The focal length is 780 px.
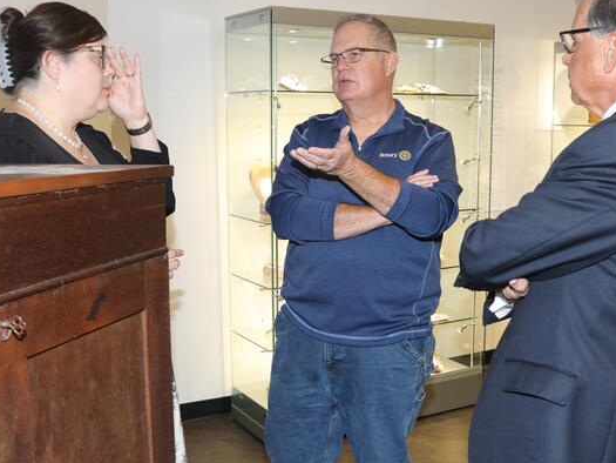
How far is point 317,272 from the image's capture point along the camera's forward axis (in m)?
2.36

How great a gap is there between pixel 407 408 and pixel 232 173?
220cm

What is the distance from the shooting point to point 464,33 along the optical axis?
418cm

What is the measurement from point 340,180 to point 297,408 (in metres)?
0.74

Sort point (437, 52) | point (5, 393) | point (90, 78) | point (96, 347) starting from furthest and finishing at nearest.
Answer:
point (437, 52) > point (90, 78) > point (96, 347) > point (5, 393)

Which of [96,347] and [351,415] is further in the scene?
[351,415]

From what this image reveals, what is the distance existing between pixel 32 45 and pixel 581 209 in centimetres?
131

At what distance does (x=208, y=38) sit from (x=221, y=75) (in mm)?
205

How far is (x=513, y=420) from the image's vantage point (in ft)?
5.28

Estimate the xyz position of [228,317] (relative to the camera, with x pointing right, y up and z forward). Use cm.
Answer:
(-45, -49, 444)

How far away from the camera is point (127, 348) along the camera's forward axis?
47.0 inches

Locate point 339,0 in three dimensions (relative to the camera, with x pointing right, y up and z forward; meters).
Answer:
(0.19, 1.35, 4.59)

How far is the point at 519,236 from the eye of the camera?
1.54m

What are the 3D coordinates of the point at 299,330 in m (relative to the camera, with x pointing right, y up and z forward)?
(-0.02, -0.31, 2.43)

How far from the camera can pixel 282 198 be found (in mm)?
2427

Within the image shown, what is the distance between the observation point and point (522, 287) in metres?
1.64

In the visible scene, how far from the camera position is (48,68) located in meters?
1.91

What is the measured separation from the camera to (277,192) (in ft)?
8.13

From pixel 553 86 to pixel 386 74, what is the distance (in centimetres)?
340

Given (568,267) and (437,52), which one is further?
(437,52)

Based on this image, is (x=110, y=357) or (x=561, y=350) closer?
(x=110, y=357)

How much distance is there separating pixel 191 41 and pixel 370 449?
2.57 m

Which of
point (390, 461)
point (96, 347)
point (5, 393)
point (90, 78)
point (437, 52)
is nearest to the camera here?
point (5, 393)
